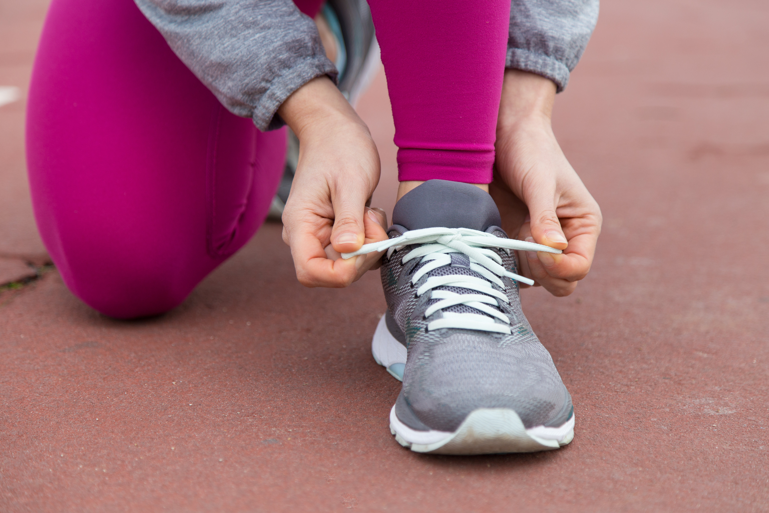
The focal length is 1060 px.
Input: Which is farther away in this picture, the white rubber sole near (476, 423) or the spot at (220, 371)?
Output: The spot at (220, 371) sits farther back.
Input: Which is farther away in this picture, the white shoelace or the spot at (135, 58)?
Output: The spot at (135, 58) sits farther back.
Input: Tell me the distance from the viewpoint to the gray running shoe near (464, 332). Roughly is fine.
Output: Depth: 588 millimetres.
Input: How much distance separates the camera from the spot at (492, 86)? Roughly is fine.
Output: It's 636 millimetres away.
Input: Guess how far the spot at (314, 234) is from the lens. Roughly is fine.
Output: Close to 607 millimetres.
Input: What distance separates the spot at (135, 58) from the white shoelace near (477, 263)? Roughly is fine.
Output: That's roughly 296 millimetres.
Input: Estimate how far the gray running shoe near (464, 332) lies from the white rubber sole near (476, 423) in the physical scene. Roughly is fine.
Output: Roughly 62 millimetres.
